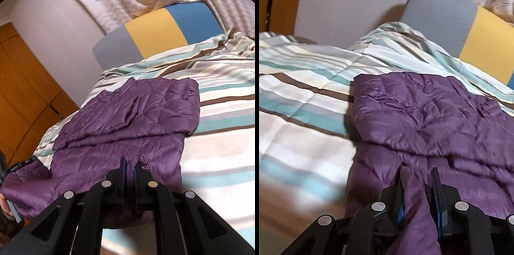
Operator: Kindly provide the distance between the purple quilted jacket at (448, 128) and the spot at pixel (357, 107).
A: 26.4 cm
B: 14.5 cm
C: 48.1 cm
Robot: B
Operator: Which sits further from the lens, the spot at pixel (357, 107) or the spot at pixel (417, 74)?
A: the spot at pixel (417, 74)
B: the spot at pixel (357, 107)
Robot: A
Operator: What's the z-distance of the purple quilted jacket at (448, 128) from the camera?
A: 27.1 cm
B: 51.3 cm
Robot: A
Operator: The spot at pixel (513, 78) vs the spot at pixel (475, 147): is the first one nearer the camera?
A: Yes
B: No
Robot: B
